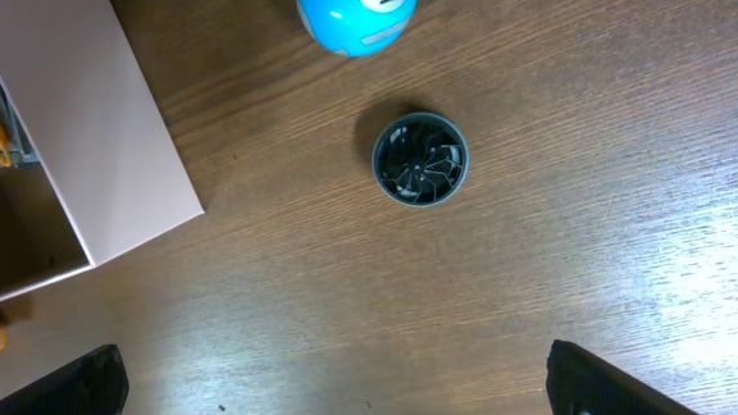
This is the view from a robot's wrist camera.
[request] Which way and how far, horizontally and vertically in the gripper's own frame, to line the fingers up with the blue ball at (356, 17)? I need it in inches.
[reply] Move the gripper 0.5 in to the right and 2.9 in up.
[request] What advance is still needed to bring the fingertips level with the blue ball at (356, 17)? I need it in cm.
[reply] Estimated 14.1 cm.
